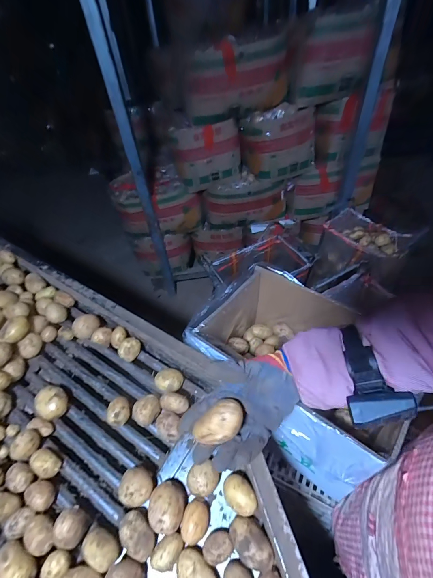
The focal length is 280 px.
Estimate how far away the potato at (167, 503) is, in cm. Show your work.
Edges: (174, 479), (158, 534)
Real size ≈ 8.2 cm
Size in pixels = √((174 - 158)² + (534 - 479)²) = 57 px
Distance = focal length · real size / size in pixels = 280 · 8.2 / 57 = 40.3 cm
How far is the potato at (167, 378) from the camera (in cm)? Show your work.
Edges: (154, 380), (184, 380)
Real size ≈ 5.7 cm
Size in pixels = 184 - 154 = 30 px
Distance = focal length · real size / size in pixels = 280 · 5.7 / 30 = 53.2 cm
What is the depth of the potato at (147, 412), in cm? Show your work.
Edges: (146, 395), (146, 427)
Real size ≈ 5.6 cm
Size in pixels = 427 - 395 = 32 px
Distance = focal length · real size / size in pixels = 280 · 5.6 / 32 = 49.0 cm
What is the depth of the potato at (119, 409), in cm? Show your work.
Edges: (118, 396), (118, 427)
Real size ≈ 5.5 cm
Size in pixels = 427 - 396 = 31 px
Distance = focal length · real size / size in pixels = 280 · 5.5 / 31 = 49.7 cm
